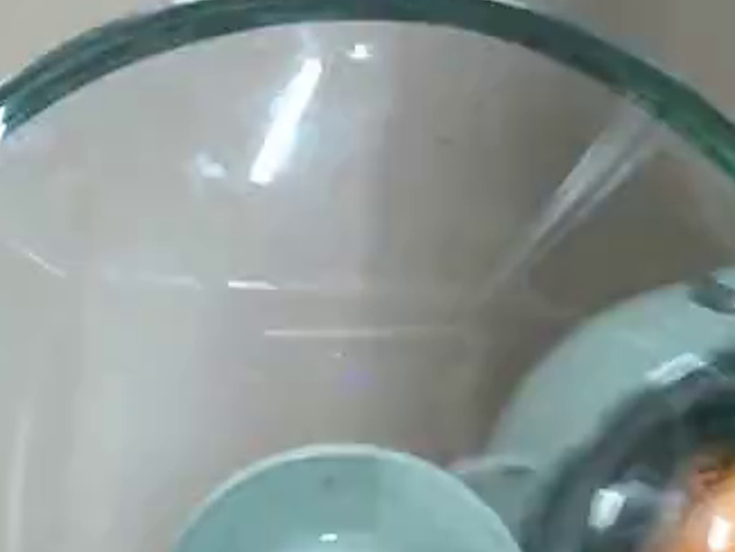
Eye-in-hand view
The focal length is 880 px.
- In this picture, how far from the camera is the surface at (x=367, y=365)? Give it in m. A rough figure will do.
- about 0.42 meters
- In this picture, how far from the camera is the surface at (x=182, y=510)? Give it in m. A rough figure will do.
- about 0.43 meters
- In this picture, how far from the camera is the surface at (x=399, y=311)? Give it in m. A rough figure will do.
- about 0.41 meters
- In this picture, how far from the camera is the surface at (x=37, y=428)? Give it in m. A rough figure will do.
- about 0.41 meters
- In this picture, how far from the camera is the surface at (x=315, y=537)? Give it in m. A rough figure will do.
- about 0.14 meters
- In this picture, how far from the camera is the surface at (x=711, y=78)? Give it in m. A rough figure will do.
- about 0.43 meters
